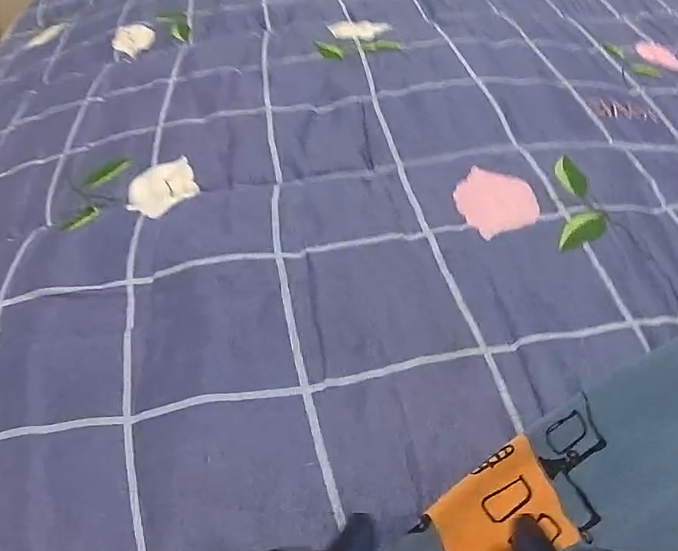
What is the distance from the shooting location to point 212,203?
28.2cm

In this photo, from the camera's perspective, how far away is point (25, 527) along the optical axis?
0.17 m

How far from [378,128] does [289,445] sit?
0.652 feet

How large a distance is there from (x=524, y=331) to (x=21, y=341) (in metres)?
0.21

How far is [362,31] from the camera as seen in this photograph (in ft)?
1.41

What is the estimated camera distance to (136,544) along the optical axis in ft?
0.54

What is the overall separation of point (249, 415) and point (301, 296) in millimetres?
57

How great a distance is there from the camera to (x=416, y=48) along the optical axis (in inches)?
15.84

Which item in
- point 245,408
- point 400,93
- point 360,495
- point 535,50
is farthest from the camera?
point 535,50

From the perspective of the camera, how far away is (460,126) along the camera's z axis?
0.32m

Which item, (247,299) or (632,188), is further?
(632,188)

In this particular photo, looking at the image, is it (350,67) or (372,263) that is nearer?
(372,263)

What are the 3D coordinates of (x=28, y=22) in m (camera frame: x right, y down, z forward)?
(-0.387, -0.323, 0.579)

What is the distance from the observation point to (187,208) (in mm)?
280

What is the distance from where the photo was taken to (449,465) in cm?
17.9

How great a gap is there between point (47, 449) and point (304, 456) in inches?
3.96

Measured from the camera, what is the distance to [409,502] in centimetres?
17.1

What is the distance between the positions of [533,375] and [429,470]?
5.5 cm

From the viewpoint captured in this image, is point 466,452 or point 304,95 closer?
point 466,452

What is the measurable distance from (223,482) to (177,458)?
0.065 feet

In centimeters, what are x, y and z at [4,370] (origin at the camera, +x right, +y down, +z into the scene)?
(-14.6, 3.2, 21.6)

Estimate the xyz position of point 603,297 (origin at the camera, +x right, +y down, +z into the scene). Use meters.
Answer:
(0.111, 0.007, 0.226)

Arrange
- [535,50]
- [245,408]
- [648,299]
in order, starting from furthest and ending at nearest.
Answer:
[535,50] → [648,299] → [245,408]
